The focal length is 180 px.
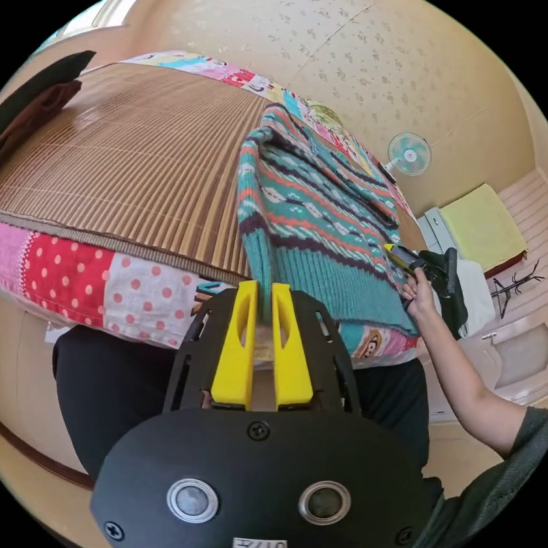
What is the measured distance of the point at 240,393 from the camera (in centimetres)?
5.9

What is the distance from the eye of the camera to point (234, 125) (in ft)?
1.203

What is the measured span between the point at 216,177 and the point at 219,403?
28.8cm

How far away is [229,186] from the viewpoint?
0.865ft

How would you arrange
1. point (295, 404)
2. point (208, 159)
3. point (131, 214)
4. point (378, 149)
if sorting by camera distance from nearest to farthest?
1. point (295, 404)
2. point (131, 214)
3. point (208, 159)
4. point (378, 149)

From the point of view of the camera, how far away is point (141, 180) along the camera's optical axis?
0.186 m

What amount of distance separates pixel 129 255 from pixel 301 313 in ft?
0.573

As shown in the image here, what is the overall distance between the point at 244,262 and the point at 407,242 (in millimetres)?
940

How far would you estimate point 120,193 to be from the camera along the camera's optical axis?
16.4cm

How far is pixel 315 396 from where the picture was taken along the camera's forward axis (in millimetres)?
60

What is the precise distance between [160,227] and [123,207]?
56 mm

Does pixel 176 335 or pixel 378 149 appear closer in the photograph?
pixel 176 335

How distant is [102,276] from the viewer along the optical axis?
135mm

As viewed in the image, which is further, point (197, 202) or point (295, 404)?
point (197, 202)

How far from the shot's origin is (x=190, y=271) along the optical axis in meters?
0.182

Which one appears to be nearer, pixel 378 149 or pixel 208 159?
pixel 208 159

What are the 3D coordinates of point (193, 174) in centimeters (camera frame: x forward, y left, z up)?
(23.2, 11.5, 14.5)

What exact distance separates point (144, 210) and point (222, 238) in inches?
3.95

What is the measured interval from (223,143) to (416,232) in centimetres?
133.1

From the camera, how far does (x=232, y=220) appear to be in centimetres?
23.9

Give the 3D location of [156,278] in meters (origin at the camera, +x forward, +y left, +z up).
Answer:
(0.163, 0.117, -0.003)

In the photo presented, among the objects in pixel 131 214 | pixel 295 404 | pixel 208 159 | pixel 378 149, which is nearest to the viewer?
pixel 295 404

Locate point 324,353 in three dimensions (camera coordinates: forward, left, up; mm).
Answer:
(76, -23, -35)
